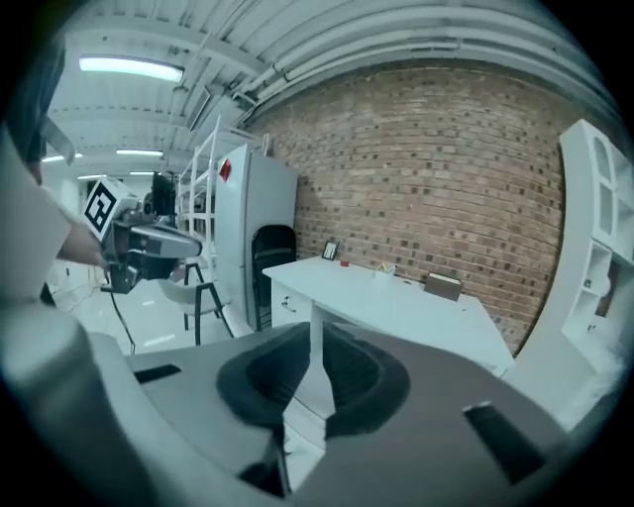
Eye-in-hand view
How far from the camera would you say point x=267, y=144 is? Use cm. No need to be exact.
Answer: The camera is 144 cm from point x=267, y=144.
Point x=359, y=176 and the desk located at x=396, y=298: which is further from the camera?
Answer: Looks like point x=359, y=176.
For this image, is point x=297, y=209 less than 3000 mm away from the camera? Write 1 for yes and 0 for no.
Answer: 1
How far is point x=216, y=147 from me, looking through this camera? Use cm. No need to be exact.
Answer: Approximately 105 cm.
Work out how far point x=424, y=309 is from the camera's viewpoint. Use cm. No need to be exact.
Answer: Estimated at 56 cm.
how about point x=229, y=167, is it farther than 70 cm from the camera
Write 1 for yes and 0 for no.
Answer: 1
